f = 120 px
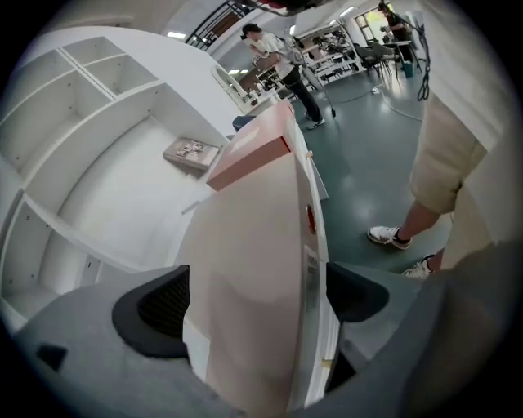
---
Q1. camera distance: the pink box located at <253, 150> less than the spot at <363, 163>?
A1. Yes.

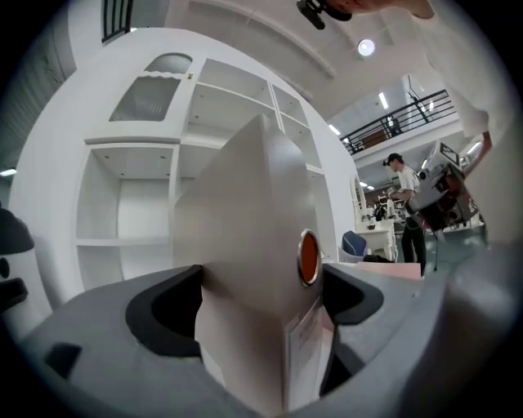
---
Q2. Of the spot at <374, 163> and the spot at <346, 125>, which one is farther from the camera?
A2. The spot at <346, 125>.

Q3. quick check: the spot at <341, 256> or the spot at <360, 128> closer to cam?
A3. The spot at <341, 256>.

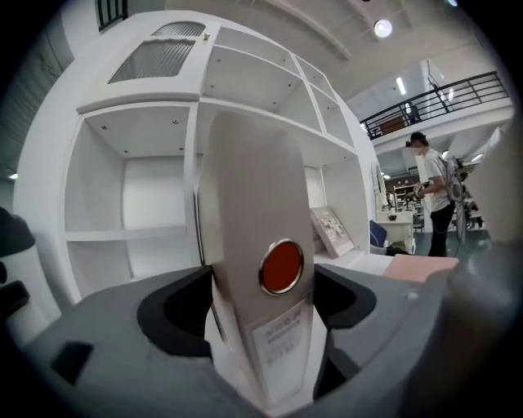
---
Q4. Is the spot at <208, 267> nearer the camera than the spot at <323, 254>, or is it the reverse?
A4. The spot at <208, 267>.

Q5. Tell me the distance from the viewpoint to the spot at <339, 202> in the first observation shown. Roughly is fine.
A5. About 910 millimeters.

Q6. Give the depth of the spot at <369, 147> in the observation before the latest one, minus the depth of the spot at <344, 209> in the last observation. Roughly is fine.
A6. 2433 millimeters.

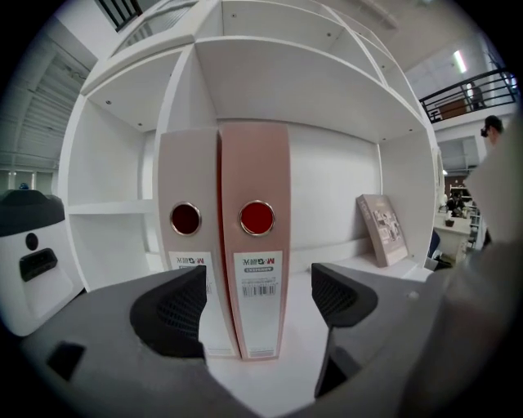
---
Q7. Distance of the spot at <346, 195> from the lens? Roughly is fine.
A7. About 408 millimeters.

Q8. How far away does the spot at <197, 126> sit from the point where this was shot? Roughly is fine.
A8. About 181 millimeters.

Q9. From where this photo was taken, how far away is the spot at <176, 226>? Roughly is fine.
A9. About 97 millimeters.

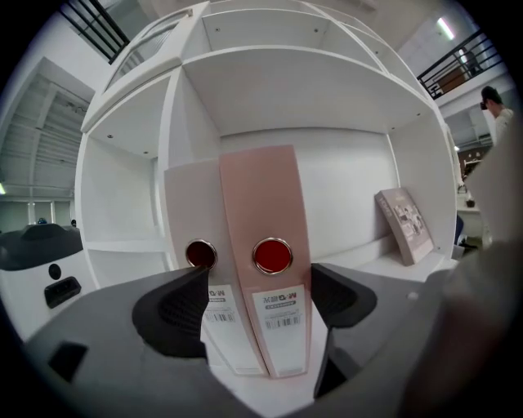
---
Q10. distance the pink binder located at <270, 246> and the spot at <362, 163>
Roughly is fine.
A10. About 480 millimeters.

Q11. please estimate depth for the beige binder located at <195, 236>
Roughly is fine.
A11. About 95 millimeters.

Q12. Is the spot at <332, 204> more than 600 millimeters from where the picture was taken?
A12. No.

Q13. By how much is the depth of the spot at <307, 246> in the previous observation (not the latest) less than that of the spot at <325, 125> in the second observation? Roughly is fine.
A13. 1242 millimeters.

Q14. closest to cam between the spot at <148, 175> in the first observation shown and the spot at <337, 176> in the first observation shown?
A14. The spot at <148, 175> in the first observation shown.

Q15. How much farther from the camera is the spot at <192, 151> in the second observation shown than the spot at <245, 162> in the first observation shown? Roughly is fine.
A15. 90 millimeters.

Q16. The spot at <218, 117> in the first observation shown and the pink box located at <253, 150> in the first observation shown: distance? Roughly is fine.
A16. About 1151 millimeters.

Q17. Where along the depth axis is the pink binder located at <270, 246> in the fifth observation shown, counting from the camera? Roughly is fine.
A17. About 97 millimeters.

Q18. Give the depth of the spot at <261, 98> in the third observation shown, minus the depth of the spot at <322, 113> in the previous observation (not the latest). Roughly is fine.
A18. 207 millimeters.

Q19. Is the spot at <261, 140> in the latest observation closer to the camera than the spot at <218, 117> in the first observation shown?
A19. Yes.

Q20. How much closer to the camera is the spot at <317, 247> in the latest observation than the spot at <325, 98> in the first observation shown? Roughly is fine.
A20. 1623 millimeters.

